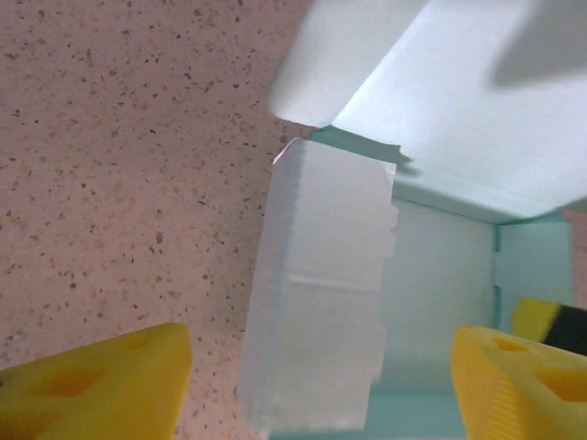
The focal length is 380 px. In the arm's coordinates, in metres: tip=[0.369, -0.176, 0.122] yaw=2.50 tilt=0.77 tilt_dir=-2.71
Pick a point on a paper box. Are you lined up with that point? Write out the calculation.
Paper box: at (324, 293)
Going straight down, the gripper lands at: (277, 327)
Error right in the picture: about 0.016 m
Error up in the picture: about 0.011 m
Picture right, in the arm's axes = (cos(yaw), sin(yaw)) = (cos(2.50), sin(2.50)) = (-0.801, 0.598)
Picture up, in the arm's axes = (-sin(yaw), cos(yaw)) = (-0.598, -0.801)
Move = error right * picture right + error up * picture up = 0.016 * (-0.801, 0.598) + 0.011 * (-0.598, -0.801) = (-0.019, 0.001) m
Goal = tip + move = (0.369, -0.176) + (-0.019, 0.001) = (0.350, -0.175) m
Length of the move = sqrt((-0.019)^2 + 0.001^2) = 0.019 m
Lined up (within 0.02 m)? 0.019 < 0.02, so yes
